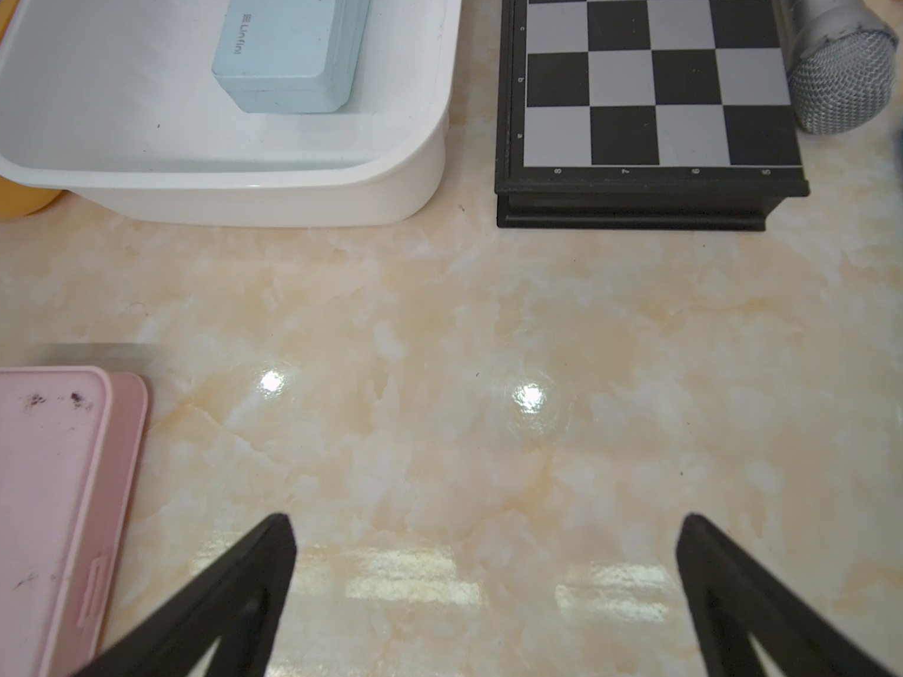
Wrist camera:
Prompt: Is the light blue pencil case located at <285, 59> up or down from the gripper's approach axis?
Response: It's up.

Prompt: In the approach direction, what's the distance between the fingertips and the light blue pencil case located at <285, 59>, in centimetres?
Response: 19.1 cm.

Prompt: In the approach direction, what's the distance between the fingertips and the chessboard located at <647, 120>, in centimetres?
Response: 17.9 cm.

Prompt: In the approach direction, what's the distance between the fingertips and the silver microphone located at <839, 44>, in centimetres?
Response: 19.3 cm.

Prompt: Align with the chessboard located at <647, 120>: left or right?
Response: Easy: right.

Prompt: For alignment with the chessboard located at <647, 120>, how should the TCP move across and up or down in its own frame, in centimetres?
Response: To line the gripper up with the chessboard located at <647, 120> in its own frame, it should move 8.6 cm to the right and 8.2 cm up.

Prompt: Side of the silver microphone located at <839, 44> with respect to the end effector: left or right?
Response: Looks like right.

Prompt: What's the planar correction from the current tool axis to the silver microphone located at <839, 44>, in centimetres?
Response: Shift 18.9 cm to the right and 11.7 cm up.

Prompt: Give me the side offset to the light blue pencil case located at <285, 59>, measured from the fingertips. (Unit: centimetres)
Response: Estimate: 11.4 cm to the left.

